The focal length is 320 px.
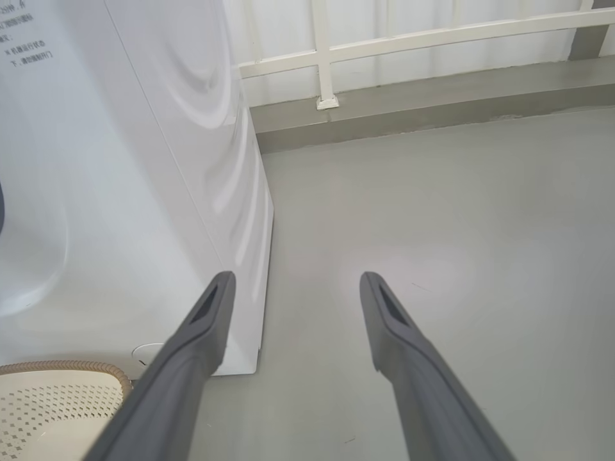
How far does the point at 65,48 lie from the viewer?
0.18 m

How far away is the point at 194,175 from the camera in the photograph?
0.33 metres

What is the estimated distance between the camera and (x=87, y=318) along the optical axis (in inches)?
14.10

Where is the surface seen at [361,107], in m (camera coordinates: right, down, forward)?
(0.176, -0.403, 1.085)

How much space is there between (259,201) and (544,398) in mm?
559

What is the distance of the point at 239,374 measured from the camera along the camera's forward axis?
1.522 feet

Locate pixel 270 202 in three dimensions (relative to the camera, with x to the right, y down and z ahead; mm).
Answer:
(-94, -68, 792)

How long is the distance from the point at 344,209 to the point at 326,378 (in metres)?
0.44

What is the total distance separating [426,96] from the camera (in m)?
1.07

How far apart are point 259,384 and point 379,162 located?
27.84 inches

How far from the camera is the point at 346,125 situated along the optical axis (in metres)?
1.05

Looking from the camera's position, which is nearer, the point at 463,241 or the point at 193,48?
the point at 193,48

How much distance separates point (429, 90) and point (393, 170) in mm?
393

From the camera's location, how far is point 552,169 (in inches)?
31.29

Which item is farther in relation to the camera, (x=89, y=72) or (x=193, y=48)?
(x=193, y=48)

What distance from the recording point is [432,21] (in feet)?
3.42

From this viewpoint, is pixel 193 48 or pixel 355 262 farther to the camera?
pixel 355 262

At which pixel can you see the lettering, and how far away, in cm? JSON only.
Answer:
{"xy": [15, 39], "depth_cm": 17.7}
